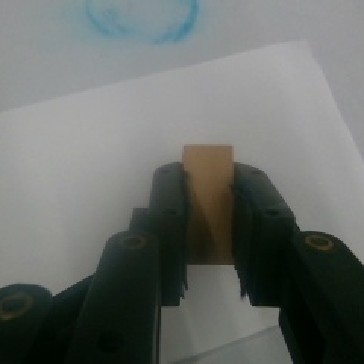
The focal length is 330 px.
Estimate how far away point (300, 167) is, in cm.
13.0
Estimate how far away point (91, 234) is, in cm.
11.7
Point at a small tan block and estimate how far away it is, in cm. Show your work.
Pixel: (208, 200)
Edge pixels: (208, 145), (208, 264)
Apparent span = 264 - 145 = 119 px
Real span: about 3.6 cm
Depth = focal length * real span / apparent span = 330 * 3.6 / 119 = 10.0 cm
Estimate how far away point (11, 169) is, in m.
0.120
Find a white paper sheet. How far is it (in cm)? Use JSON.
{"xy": [56, 175], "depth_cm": 12.1}
